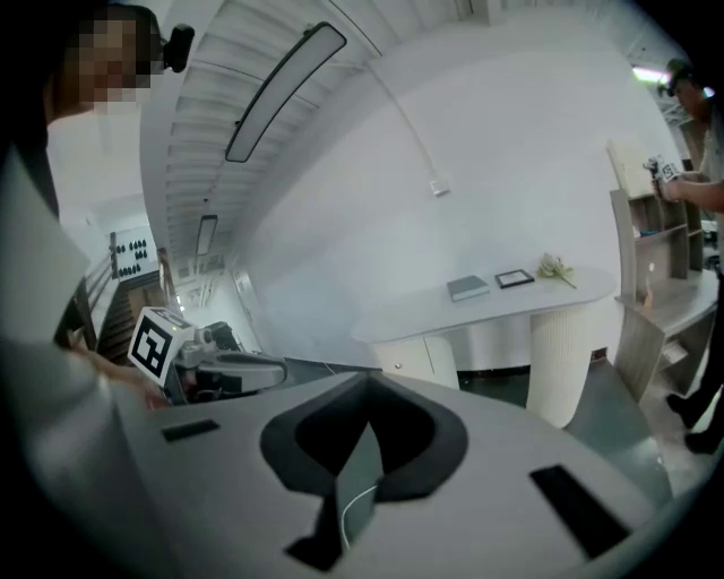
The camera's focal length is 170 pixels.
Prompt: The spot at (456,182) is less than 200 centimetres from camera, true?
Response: Yes.

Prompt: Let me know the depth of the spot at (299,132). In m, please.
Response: 1.381 metres from the camera.

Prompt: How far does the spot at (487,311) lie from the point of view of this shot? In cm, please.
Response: Estimated at 53.5 centimetres.

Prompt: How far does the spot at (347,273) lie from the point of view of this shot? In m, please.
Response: It's roughly 1.521 metres from the lens.

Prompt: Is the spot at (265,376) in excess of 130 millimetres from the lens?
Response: Yes.

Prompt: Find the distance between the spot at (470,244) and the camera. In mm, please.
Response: Its depth is about 903 millimetres.

